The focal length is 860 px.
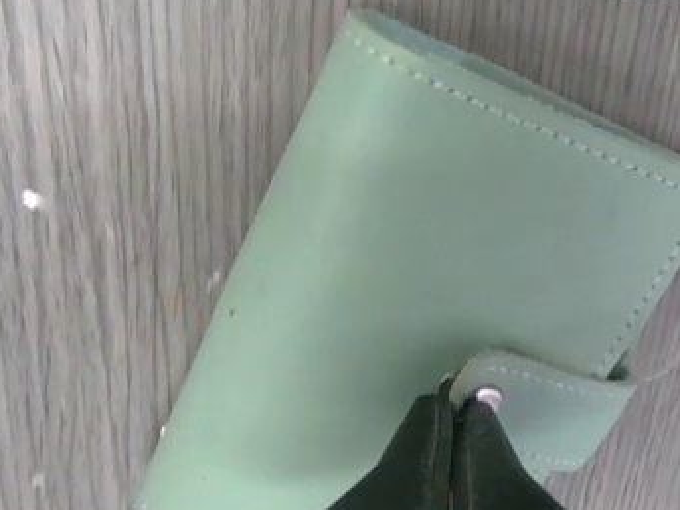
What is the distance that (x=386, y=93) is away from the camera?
0.129 m

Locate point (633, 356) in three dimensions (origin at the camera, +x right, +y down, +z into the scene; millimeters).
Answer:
(65, 23, 182)

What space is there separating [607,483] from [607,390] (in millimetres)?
60

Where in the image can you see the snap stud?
(487, 398)

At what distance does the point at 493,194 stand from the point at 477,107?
15 millimetres

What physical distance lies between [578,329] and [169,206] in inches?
2.98

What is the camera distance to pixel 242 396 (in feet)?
0.503

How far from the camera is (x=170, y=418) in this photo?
0.561 feet

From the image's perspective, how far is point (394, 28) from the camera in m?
0.132

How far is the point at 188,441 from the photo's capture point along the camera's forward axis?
0.536 ft

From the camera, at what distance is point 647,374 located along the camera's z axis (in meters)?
0.185

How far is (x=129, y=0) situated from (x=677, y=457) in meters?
0.157

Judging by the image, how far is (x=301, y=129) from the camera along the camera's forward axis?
139 mm

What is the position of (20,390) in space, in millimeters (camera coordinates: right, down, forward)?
(-61, 26, 176)

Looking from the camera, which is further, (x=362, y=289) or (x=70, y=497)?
(x=70, y=497)

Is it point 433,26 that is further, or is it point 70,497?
point 70,497

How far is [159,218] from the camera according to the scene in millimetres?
159
